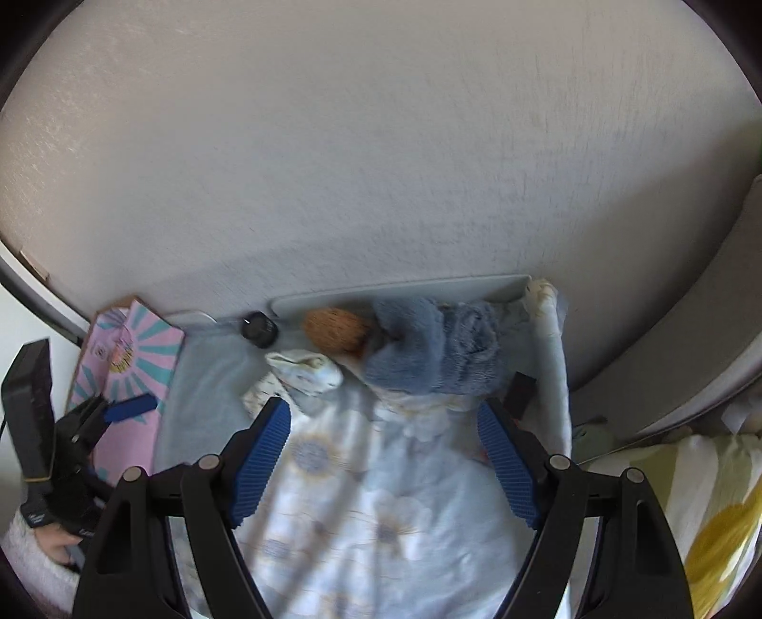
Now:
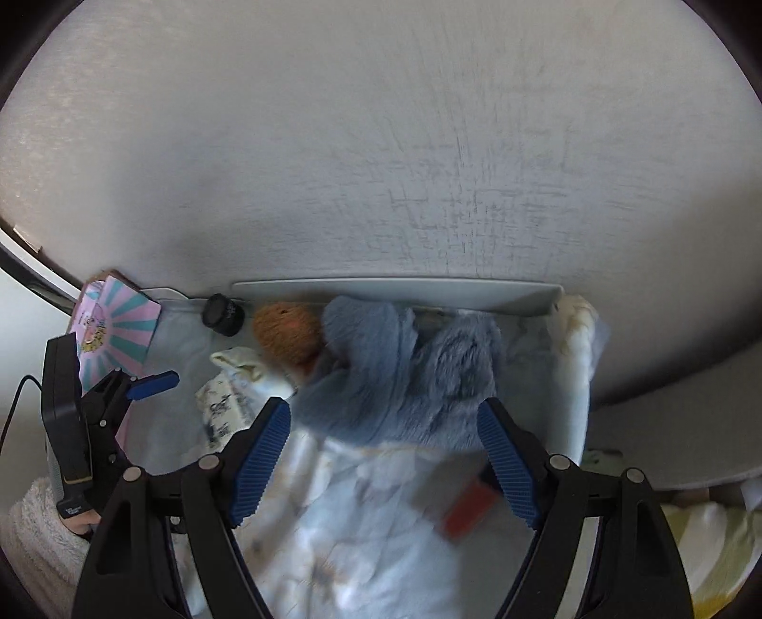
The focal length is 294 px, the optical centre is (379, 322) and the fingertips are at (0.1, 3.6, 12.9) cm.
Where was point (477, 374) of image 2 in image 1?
[485, 335]
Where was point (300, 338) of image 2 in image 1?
[353, 329]
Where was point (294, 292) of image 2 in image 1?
[331, 302]
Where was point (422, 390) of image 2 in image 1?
[452, 349]
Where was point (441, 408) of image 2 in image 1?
[466, 360]
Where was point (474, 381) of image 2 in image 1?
[484, 340]
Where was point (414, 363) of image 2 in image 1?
[445, 331]
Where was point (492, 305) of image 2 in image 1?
[483, 295]
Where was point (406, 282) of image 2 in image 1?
[422, 284]
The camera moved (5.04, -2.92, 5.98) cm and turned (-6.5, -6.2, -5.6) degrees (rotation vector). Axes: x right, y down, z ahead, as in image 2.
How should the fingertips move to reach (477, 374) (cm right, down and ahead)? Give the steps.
Match in image 1: (485, 335)
Lens distortion: small
Corrected for the turn = (485, 335) rotated by (6.5, 6.2, 5.6) degrees = (522, 314)
Parallax in y = 314 − 374 = -60 px
Pixels from centre = 314 − 322 = -8 px
Depth = (focal length × move down − pixels from centre × move ahead) / parallax = (294 × (-2.92) − (-8) × 5.98) / (-60) = (-858.48 − (-47.84)) / (-60) = -810.64 / (-60) = 13.5 cm
Right of the camera ≈ 4.8 cm
Down from the camera ≈ 2.5 cm
From the fingertips = (right, down, depth) − fingertips = (4.8, 2.5, 13.5) − (0.1, 3.6, 12.9) = (4.7, -1.1, 0.6) cm
Would closing now pinch that exact spot? maybe
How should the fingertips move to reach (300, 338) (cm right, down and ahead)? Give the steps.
Match in image 1: (353, 329)
Lens distortion: small
Corrected for the turn = (353, 329) rotated by (6.5, 6.2, 5.6) degrees = (386, 295)
Parallax in x = 386 − 300 = 86 px
Pixels from centre = 386 − 379 = 7 px
Depth = (focal length × move right − pixels from centre × move ahead) / parallax = (294 × 5.04 − 7 × 5.98) / 86 = (1481.76 − 41.86) / 86 = 1439.9 / 86 = 16.7 cm
Right of the camera = (x − centre x) × depth / focal length = (300 − 379) × 16.7 / 294 = -4.5 cm
Down from the camera = (y − centre y) × depth / focal length = (338 − 322) × 16.7 / 294 = 0.9 cm
From the fingertips = (right, down, depth) − fingertips = (-4.5, 0.9, 16.7) − (0.1, 3.6, 12.9) = (-4.6, -2.7, 3.8) cm
Would closing now pinch that exact spot? no
